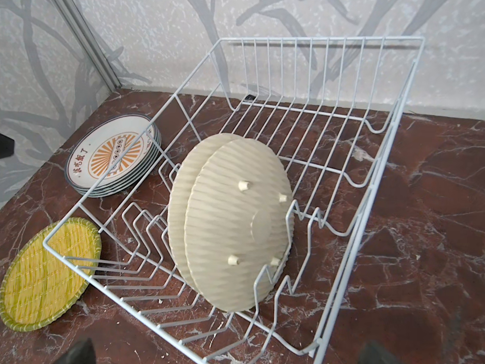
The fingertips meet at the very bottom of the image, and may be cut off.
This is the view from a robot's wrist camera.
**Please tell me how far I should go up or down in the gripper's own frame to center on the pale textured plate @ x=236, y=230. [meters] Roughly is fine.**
Down: 0.06 meters.

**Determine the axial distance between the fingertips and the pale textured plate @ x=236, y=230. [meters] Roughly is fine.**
Approx. 0.16 meters.

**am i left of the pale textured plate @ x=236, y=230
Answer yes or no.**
Yes.

